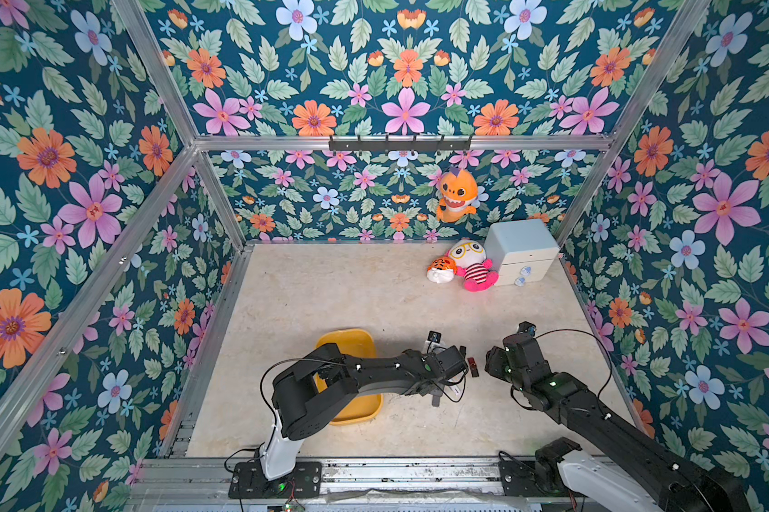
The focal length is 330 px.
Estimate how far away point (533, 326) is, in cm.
77.0
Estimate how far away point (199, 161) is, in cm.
96.9
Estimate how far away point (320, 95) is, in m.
0.86
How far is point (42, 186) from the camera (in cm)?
55.8
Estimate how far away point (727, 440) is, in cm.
66.5
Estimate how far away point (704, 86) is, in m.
0.71
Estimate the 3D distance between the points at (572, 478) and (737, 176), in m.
0.66
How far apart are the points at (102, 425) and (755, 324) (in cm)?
127.6
